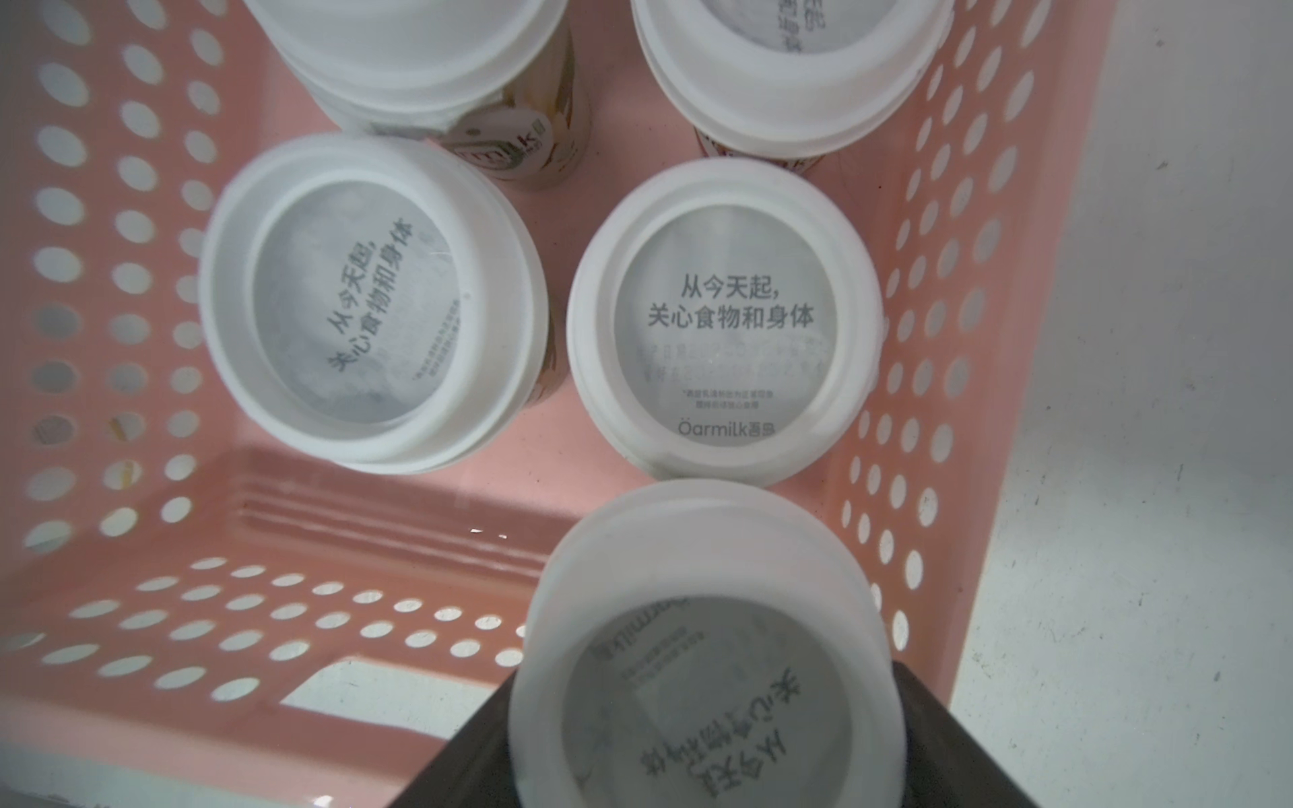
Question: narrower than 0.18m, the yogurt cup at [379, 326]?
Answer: Yes.

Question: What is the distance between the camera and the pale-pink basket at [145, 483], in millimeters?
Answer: About 158mm.

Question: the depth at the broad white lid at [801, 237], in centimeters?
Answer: About 10.1cm.

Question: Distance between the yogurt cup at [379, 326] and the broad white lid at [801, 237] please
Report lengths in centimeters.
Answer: About 9.7cm.

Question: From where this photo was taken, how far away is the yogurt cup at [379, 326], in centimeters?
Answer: About 10.3cm.

